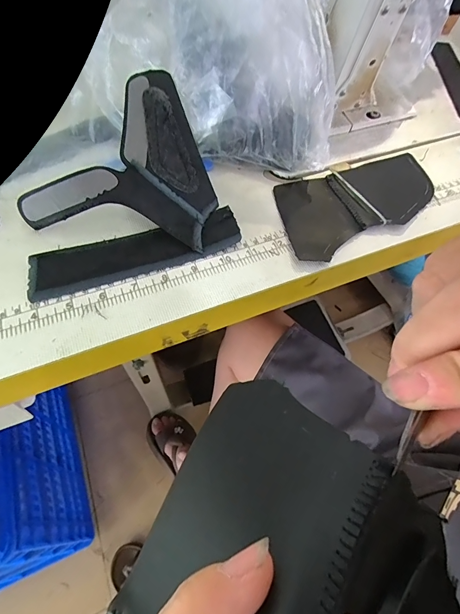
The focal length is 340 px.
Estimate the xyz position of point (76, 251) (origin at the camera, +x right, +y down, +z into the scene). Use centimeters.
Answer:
(-13.0, -4.7, 28.6)

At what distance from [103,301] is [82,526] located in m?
0.749

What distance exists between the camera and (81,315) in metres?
0.259

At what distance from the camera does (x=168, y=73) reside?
306mm

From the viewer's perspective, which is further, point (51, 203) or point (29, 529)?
point (29, 529)

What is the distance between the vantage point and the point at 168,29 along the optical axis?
29.8cm

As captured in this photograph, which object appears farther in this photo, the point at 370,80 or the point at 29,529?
the point at 29,529

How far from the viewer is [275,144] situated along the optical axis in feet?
1.012

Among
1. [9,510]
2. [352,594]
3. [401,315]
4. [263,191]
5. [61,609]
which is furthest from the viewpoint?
[401,315]

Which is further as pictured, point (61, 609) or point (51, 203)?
point (61, 609)

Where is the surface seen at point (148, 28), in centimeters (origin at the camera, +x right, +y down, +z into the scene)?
(-7.3, -24.8, 30.2)

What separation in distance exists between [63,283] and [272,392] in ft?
0.655

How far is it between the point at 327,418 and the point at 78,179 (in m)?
0.368

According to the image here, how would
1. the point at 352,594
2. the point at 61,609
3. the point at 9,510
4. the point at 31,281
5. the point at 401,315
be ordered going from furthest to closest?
the point at 401,315
the point at 61,609
the point at 9,510
the point at 31,281
the point at 352,594

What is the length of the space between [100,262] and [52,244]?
0.153 feet

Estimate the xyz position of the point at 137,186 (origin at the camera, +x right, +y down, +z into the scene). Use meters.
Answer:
(-0.080, -0.104, 0.292)

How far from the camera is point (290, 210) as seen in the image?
1.066 ft

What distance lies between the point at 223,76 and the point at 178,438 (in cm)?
65.4

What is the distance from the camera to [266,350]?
0.485 metres

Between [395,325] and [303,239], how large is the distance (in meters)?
0.880

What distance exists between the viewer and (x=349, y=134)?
1.262 ft

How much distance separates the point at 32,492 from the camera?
1.952 ft

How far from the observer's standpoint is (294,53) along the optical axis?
271 millimetres
